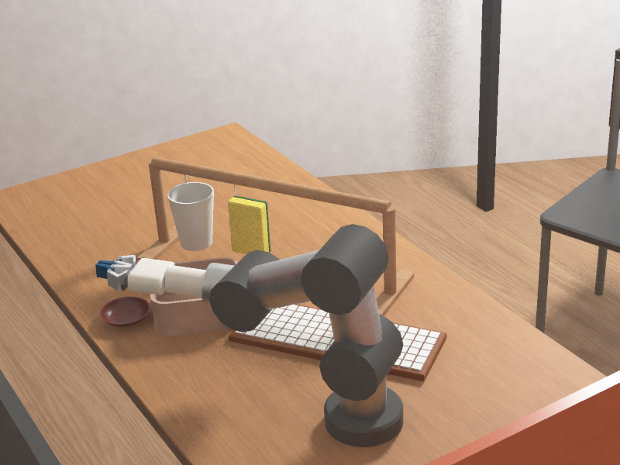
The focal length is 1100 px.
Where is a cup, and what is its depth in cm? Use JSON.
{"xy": [193, 214], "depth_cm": 207.8}
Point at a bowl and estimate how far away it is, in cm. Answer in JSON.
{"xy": [125, 311], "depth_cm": 203.3}
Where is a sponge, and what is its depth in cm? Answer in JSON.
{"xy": [249, 225], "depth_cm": 208.0}
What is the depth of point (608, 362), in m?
3.333
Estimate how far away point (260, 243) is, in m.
2.089
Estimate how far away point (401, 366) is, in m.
1.827
